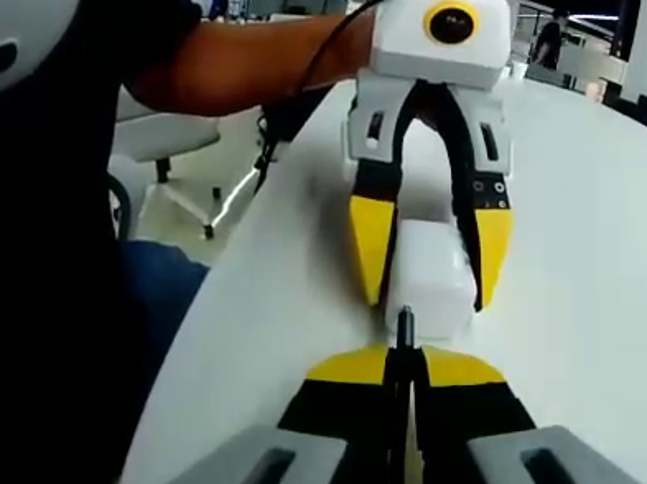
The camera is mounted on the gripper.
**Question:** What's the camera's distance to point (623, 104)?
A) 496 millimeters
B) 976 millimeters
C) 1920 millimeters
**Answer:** C)

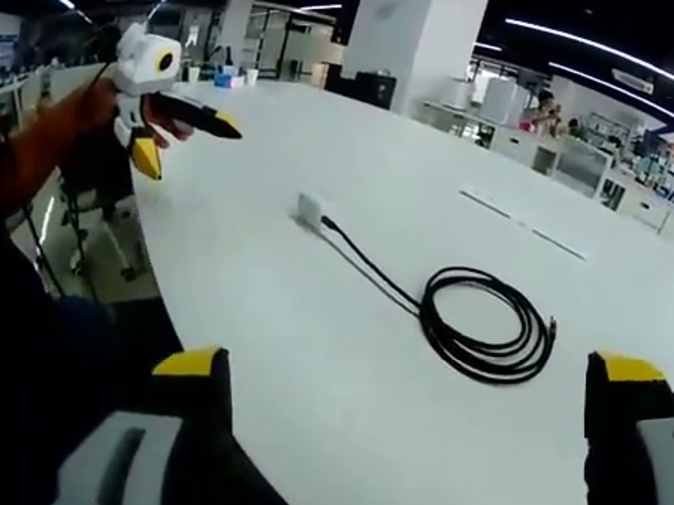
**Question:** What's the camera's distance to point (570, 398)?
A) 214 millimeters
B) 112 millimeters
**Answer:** A)

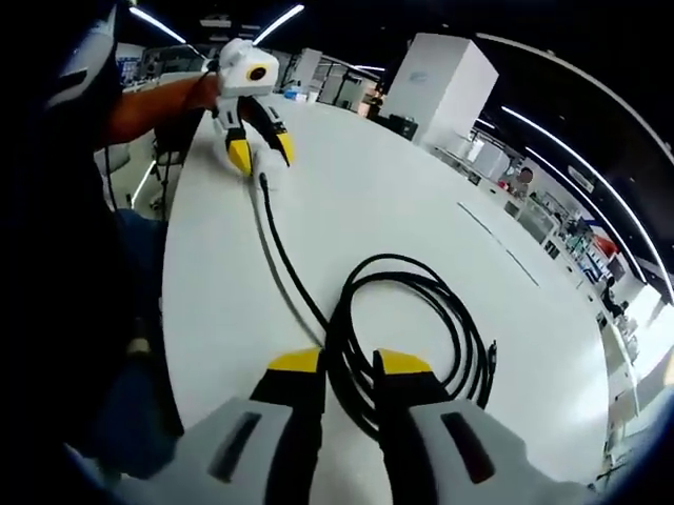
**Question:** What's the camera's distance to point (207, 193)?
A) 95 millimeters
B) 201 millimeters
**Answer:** B)

